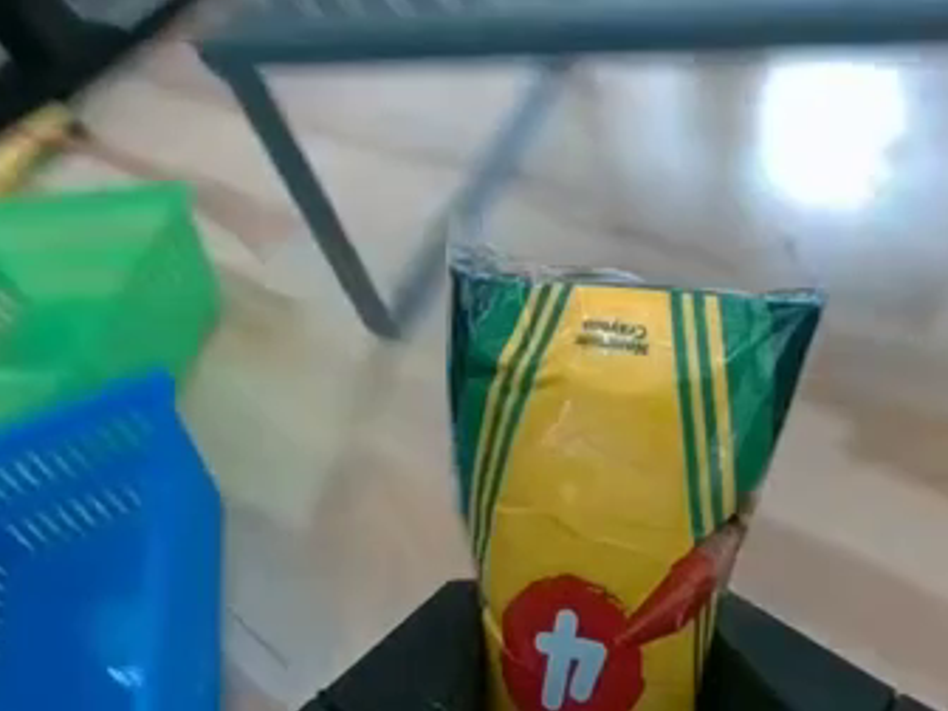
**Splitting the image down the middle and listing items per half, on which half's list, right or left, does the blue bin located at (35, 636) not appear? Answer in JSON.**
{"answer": "right"}

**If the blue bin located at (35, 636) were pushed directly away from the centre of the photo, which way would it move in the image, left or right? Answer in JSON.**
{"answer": "left"}

